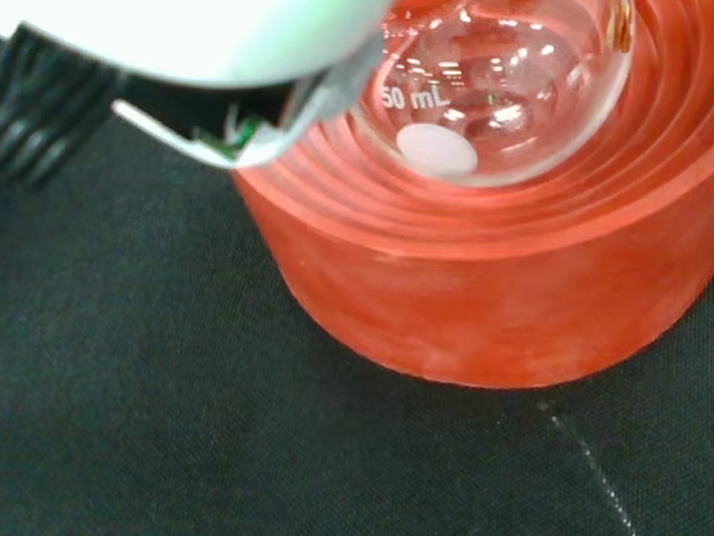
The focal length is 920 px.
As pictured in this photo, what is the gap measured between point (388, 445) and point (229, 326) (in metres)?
0.04

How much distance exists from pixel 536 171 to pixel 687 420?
51 millimetres

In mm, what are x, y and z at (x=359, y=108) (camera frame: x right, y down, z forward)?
(0, -26, 150)

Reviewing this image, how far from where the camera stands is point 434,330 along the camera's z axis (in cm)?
14.5

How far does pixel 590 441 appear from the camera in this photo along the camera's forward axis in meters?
0.15

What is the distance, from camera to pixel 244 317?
7.00 inches

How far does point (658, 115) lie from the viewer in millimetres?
143

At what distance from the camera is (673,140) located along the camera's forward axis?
13.5cm

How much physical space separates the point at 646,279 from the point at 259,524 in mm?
76

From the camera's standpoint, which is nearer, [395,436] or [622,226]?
[622,226]

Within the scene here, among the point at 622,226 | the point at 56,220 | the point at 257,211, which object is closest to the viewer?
the point at 622,226

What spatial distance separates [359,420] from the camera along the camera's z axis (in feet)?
0.54

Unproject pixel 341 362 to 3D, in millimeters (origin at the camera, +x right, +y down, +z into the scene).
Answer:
(-3, 17, 170)

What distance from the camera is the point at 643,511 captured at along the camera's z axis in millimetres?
148

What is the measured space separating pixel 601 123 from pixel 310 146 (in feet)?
0.15

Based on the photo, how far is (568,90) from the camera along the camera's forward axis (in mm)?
139
